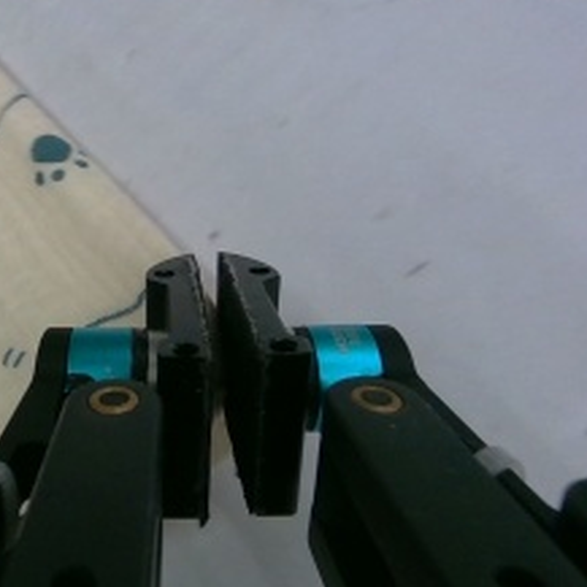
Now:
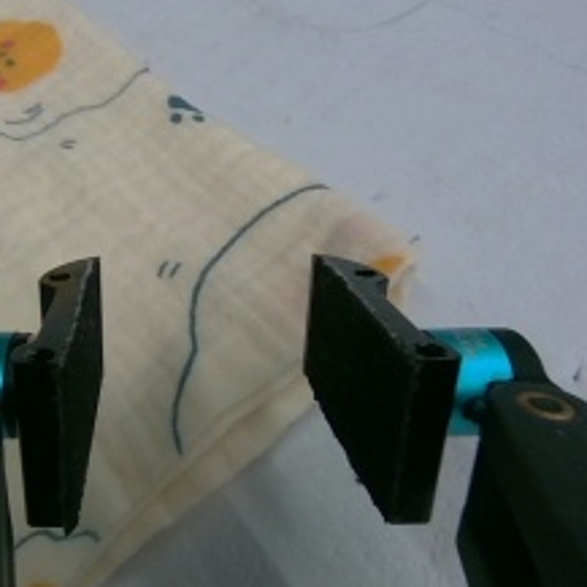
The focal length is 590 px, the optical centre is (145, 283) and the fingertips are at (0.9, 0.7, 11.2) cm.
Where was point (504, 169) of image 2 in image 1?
[527, 177]
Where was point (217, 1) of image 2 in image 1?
out of view
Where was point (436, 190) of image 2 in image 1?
[447, 205]
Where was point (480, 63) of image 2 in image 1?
[506, 43]
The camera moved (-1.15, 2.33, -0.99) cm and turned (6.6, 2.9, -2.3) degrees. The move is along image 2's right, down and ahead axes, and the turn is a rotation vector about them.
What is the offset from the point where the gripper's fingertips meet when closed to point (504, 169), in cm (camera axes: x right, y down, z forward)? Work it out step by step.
In image 1: (527, 177)
Lens distortion: small
Corrected for the turn = (527, 177) rotated by (-6.6, -2.9, 2.3) degrees = (484, 262)
Disparity in y = 262 - 169 = 93 px
Pixels from centre = 262 - 283 = -21 px
Depth = (focal length * move down - pixels from centre * move ahead) / disparity = (590 * 2.33 - (-21) * (-0.99)) / 93 = (1374.7 - 20.79) / 93 = 1353.91 / 93 = 14.6 cm
Right of the camera = (x - centre x) * depth / focal length = (504 - 145) * 14.6 / 590 = 8.9 cm
Down from the camera = (y - centre y) * depth / focal length = (169 - 283) * 14.6 / 590 = -2.8 cm
From the fingertips = (right, down, depth) - fingertips = (8.9, -2.8, 14.6) - (0.9, 0.7, 11.2) = (8.0, -3.5, 3.4) cm
Between the fingers? no
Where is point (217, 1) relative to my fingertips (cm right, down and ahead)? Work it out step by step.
In image 1: out of view, so can't triangulate
Depth by eye: about 19.4 cm
Right of the camera = (x - centre x) * depth / focal length = (217 - 145) * 19.4 / 590 = 2.4 cm
Down from the camera = (y - centre y) * depth / focal length = (1 - 283) * 19.4 / 590 = -9.3 cm
From the fingertips = (right, down, depth) - fingertips = (2.4, -9.3, 19.4) - (0.9, 0.7, 11.2) = (1.5, -10.0, 8.2) cm
Between the fingers? no
